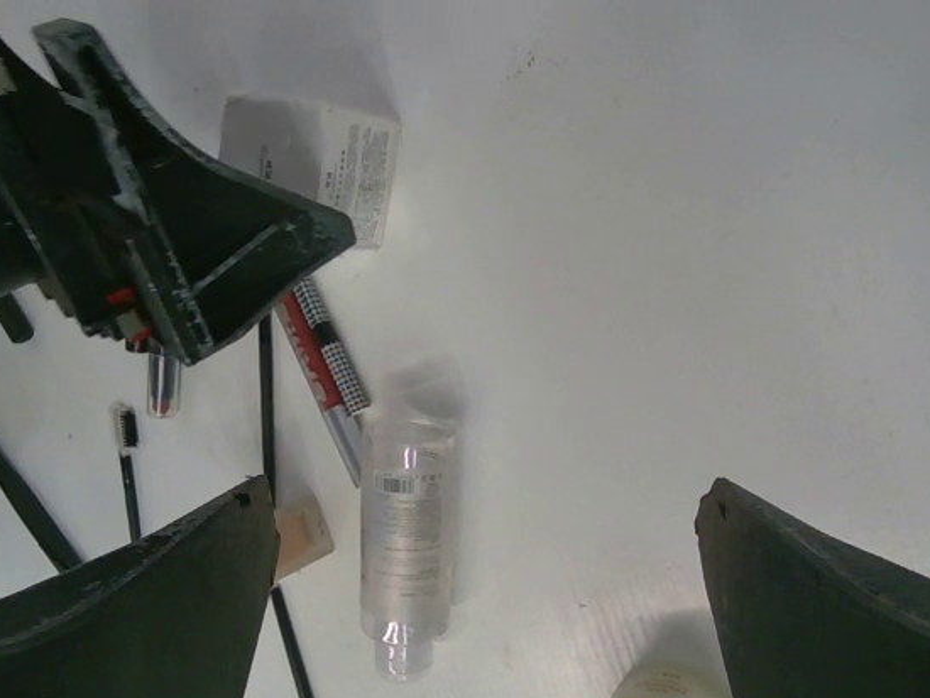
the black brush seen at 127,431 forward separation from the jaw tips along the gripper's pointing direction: 18 cm
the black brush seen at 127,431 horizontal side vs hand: left
